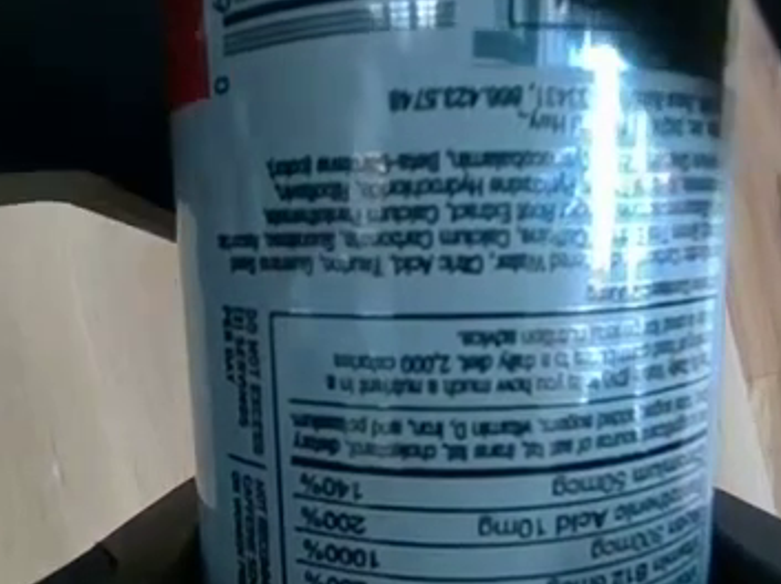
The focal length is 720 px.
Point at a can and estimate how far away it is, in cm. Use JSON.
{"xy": [450, 113], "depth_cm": 5.6}
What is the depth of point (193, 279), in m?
0.069
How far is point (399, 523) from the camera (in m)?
0.060
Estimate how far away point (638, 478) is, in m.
0.063
